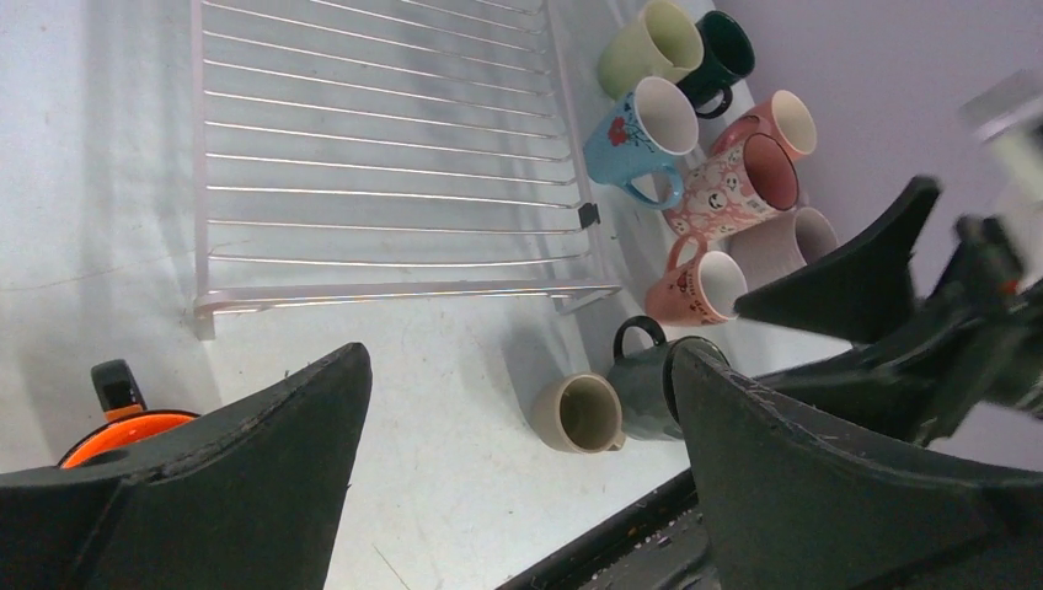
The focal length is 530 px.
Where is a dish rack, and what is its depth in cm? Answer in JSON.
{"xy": [392, 184], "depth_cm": 45.7}
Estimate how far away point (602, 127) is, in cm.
53.0
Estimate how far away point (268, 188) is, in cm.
40.2
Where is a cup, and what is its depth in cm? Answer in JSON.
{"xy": [646, 134], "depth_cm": 48.0}
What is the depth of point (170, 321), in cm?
35.0
